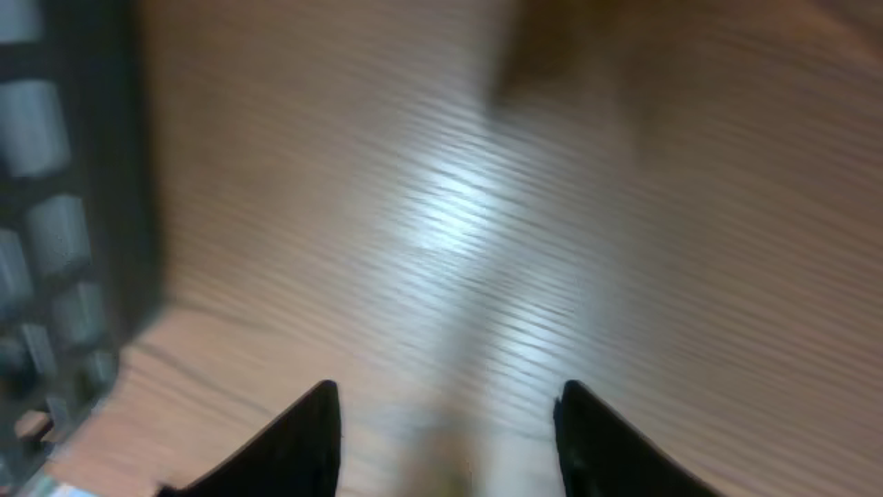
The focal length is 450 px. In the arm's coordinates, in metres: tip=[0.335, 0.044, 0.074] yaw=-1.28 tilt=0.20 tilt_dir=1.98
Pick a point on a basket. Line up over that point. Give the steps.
Basket: at (62, 207)
Where the gripper would land: (488, 239)
Gap right in the image: about -0.129 m
Gap up in the image: about 0.021 m
Image right, in the arm's axes = (cos(yaw), sin(yaw)) = (cos(-1.28), sin(-1.28)) = (0.287, -0.958)
Image up, in the arm's axes = (-sin(yaw), cos(yaw)) = (0.958, 0.287)
Move = gap right * image right + gap up * image up = -0.129 * (0.287, -0.958) + 0.021 * (0.958, 0.287) = (-0.017, 0.130) m
New position = tip + move = (0.335, 0.044) + (-0.017, 0.130) = (0.318, 0.174) m
Length of the move = sqrt((-0.017)^2 + 0.130^2) = 0.131 m
Lined up before the move (within 0.02 m)? 0.131 >= 0.02, so no
